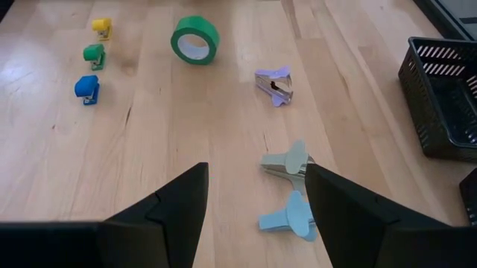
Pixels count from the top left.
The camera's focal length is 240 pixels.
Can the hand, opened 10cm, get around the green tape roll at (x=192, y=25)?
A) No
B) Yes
B)
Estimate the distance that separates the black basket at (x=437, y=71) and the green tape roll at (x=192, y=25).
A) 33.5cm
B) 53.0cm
A)
